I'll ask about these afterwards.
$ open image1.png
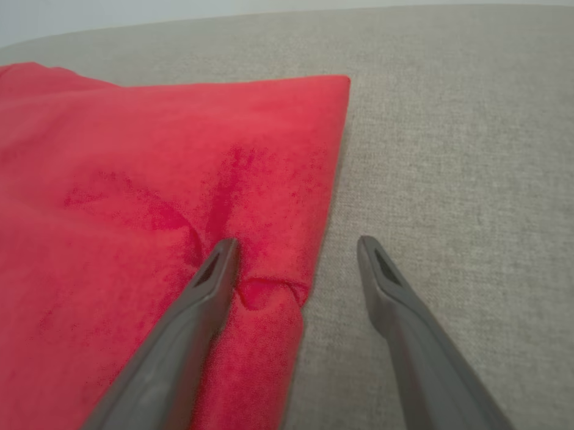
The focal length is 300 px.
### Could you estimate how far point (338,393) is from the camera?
8.5 centimetres

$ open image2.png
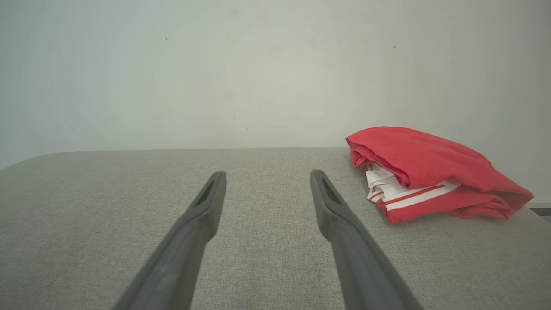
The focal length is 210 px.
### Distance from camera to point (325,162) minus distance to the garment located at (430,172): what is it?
15.2 centimetres

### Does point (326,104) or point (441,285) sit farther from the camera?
point (326,104)

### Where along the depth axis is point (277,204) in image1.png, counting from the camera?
11.0 centimetres

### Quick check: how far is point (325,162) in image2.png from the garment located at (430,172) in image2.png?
17.6 centimetres

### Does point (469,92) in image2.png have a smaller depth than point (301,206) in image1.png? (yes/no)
no

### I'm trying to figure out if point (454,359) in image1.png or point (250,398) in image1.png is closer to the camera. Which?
point (454,359) in image1.png

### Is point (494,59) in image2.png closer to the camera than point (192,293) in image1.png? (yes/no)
no

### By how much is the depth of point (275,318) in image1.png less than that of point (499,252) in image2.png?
11.9 centimetres

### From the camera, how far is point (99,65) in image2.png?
57.8 centimetres

